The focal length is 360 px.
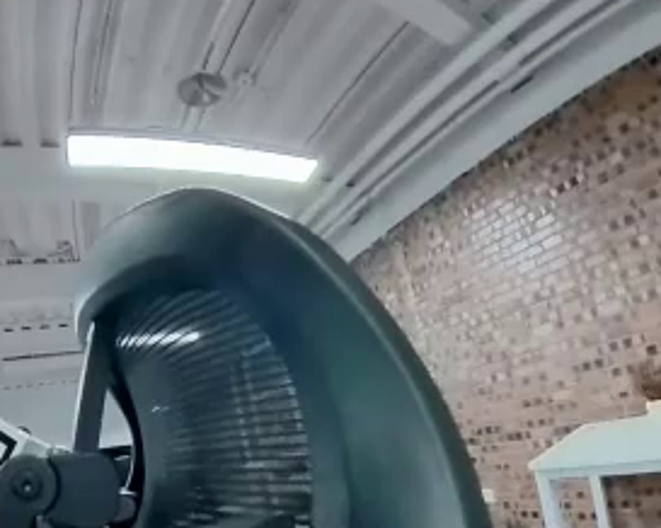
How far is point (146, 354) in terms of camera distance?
14.8cm

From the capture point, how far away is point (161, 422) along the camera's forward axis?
14.4 cm

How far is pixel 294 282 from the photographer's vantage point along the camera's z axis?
9.9 centimetres

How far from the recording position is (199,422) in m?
0.13

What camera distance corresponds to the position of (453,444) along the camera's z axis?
7.1cm

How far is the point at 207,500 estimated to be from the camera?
12.5 centimetres

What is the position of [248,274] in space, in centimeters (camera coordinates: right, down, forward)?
(-2.4, 0.3, 10.8)

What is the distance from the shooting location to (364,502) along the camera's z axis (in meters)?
0.07

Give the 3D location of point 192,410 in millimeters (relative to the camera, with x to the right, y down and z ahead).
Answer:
(-55, 54, 134)

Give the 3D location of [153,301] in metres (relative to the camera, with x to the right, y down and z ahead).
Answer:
(-0.069, 0.013, 0.141)

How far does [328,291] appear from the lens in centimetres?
9.3

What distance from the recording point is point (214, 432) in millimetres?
126
